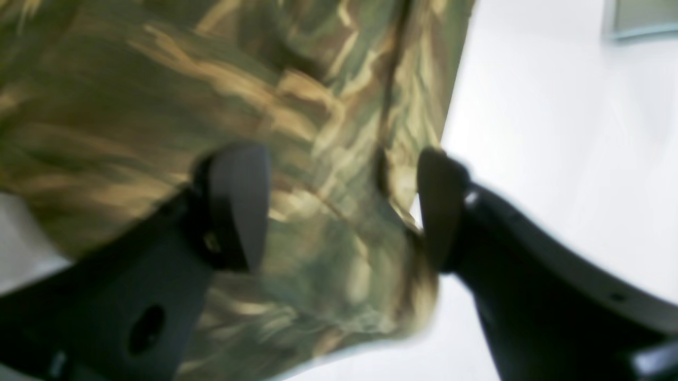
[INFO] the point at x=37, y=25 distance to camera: 157 mm.
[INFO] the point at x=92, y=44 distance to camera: 162 mm.
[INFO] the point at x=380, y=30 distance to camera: 216 mm.
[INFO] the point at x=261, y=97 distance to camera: 196 mm.
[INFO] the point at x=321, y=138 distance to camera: 211 mm.
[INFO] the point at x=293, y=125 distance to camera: 204 mm.
